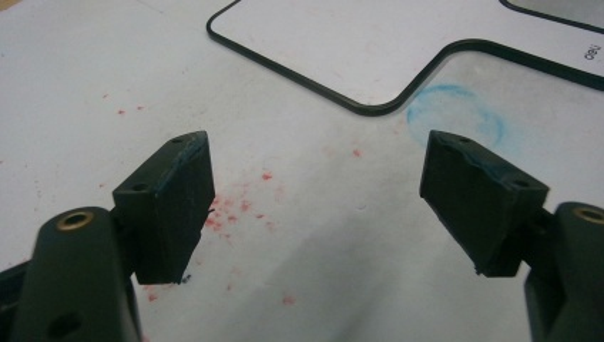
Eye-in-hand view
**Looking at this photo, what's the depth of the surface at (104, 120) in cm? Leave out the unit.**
19.1

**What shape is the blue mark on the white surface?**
Roughly a circle

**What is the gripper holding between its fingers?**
Nothing

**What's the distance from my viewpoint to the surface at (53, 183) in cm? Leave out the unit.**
16.8

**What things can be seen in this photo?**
Two dark gripper fingers, a white surface with red specks and a blue mark, and white areas edged with a dark border are in view.

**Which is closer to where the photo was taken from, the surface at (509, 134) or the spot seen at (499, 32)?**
surface at (509, 134)

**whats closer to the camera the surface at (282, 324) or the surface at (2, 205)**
surface at (282, 324)

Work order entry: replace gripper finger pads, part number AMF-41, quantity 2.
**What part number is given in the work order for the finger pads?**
The part number given is AMF-41.

